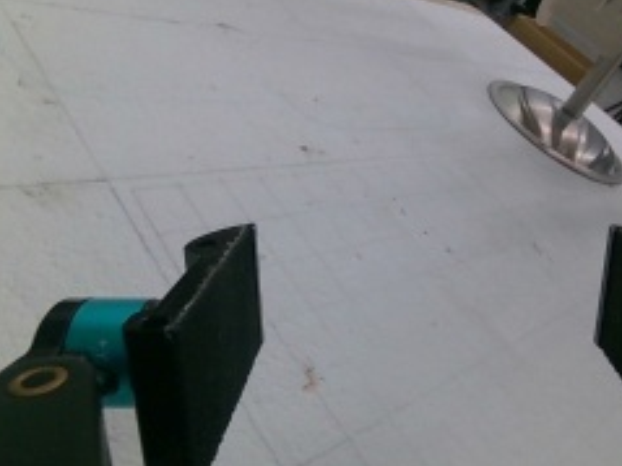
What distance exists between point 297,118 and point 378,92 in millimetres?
96

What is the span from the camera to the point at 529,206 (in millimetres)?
352

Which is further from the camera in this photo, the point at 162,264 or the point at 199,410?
the point at 162,264

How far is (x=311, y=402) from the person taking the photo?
7.00 inches

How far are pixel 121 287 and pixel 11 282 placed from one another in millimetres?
29

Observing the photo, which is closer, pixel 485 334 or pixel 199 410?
pixel 199 410

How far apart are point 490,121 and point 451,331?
0.261 meters

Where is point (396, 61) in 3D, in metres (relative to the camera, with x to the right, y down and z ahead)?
(0.069, -0.137, 0.444)

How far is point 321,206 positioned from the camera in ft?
0.845

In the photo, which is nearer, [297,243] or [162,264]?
[162,264]

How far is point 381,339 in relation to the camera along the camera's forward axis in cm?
21.1

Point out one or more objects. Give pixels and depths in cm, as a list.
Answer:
- shallow metal dish [555,134]: 46.5 cm

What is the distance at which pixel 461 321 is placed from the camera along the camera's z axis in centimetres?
23.8

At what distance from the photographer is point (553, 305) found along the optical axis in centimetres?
27.8

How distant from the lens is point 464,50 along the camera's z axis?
0.561m

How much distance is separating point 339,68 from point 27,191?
0.788ft

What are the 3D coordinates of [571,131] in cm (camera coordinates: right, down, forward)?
(23.4, -9.1, 48.2)

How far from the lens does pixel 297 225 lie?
0.241 meters
